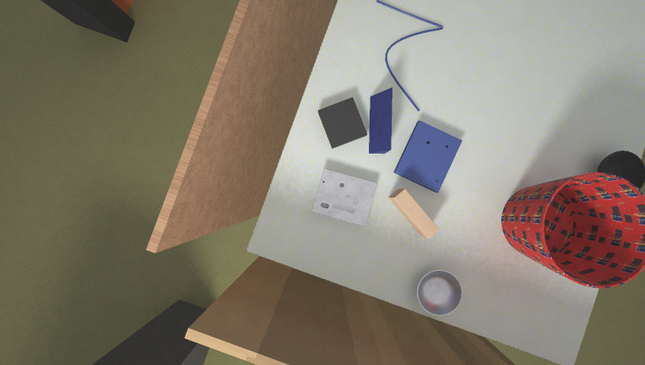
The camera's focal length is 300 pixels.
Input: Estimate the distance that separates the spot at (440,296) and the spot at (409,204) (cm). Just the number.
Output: 28
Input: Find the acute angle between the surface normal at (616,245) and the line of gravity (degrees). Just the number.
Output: 83
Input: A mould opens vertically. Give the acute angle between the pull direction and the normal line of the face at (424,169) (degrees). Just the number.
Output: 0
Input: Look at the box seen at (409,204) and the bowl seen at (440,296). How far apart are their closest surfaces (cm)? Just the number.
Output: 9
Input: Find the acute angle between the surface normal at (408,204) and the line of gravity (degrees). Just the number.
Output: 0
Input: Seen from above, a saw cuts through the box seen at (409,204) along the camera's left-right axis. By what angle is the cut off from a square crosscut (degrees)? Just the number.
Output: 41
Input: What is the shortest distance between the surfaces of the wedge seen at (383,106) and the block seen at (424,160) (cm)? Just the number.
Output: 4
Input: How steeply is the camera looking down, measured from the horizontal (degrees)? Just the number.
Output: 88
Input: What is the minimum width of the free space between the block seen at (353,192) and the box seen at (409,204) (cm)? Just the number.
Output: 4
